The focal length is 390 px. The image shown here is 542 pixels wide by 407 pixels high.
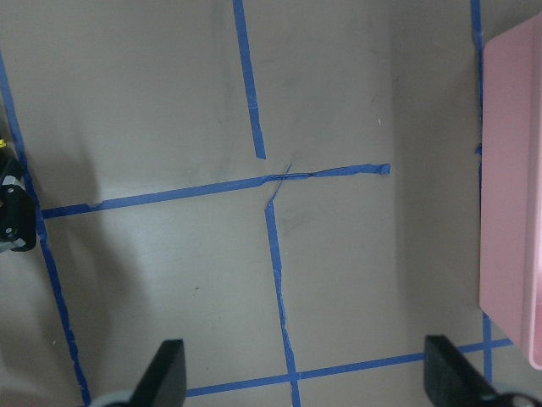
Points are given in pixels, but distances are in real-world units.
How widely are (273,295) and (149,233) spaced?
0.501 feet

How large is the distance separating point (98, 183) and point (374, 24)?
1.062 feet

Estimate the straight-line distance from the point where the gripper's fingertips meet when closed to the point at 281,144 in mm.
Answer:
276

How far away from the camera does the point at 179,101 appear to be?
39.6 cm

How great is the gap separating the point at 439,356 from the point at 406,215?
1.030ft

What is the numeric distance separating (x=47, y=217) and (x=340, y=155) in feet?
1.033

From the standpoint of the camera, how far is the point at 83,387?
1.492ft

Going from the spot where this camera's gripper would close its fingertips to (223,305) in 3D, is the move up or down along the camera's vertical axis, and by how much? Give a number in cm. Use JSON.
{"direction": "down", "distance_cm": 5.5}

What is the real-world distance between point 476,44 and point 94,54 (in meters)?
0.382

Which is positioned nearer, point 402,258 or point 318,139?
point 318,139

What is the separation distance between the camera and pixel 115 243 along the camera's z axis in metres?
0.423

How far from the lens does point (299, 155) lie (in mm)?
412

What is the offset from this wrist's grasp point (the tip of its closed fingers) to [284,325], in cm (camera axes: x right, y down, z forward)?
(0.2, 8.0, 28.9)

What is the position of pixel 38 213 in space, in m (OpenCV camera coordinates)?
(-0.246, 0.009, 0.413)

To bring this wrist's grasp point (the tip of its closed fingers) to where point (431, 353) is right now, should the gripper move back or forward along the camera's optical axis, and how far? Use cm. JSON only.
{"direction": "back", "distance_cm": 2.2}

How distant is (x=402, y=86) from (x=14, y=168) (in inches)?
15.78

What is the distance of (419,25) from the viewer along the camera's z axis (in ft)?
1.283

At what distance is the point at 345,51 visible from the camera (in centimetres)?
39.3

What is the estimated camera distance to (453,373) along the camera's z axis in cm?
12.1

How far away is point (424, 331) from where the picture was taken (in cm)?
45.9

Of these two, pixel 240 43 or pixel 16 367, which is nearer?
pixel 240 43

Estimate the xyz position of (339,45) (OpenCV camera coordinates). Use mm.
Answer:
(67, -159, 392)

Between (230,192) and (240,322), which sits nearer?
(230,192)

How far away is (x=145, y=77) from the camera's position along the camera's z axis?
0.391m

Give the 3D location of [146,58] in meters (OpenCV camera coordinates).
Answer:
(-0.124, -0.145, 0.387)
